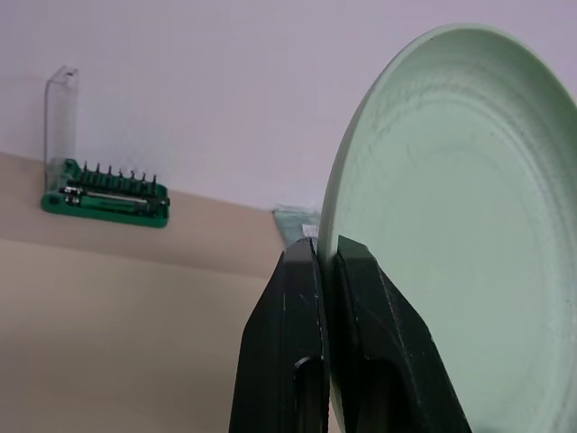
(1) What's the depth of the spot at (284, 218) in this frame? No need to be exact. Tell me briefly.
Solution: 64cm.
(2) Report the depth value at the spot at (485, 317). No need to be exact. Tell me briefly.
Solution: Looks like 15cm.
(3) Find out if the spot at (562, 317) is farther than 10cm from the camera
Solution: yes
(4) What's the distance to the spot at (471, 279) from the camera position? No need to be exact. Answer in a sentence.
Solution: It's 15cm away.
